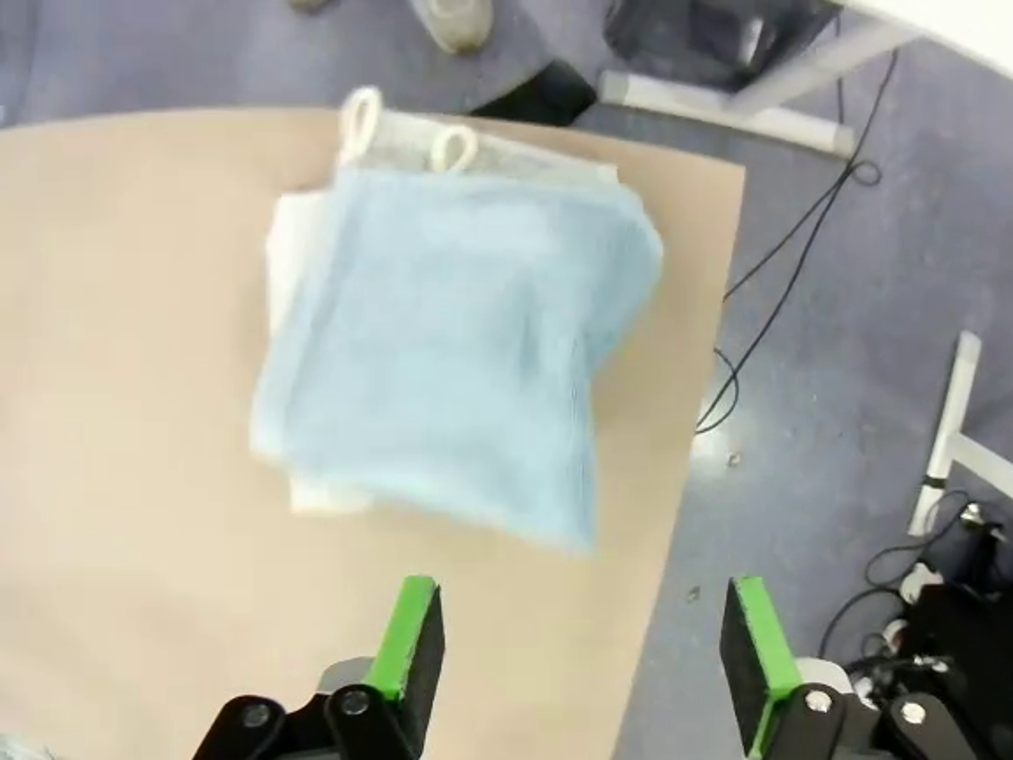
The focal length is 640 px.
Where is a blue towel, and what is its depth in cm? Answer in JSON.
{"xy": [463, 303], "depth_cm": 27.3}
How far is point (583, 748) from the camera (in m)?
0.446
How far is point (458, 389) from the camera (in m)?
0.276
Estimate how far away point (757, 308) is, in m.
1.237
